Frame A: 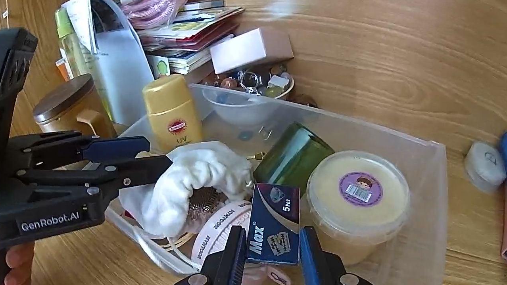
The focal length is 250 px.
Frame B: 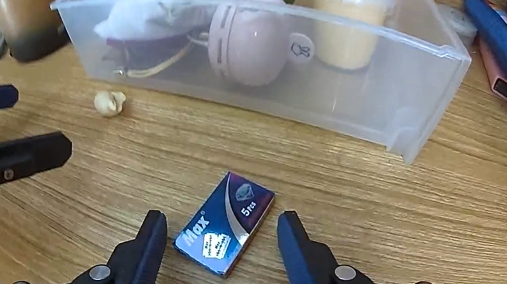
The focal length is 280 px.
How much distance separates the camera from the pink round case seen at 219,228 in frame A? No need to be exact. 5 inches
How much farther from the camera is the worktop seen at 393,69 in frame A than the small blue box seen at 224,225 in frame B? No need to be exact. 5 inches
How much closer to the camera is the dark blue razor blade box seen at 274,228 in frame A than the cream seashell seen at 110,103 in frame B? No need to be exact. 2 inches
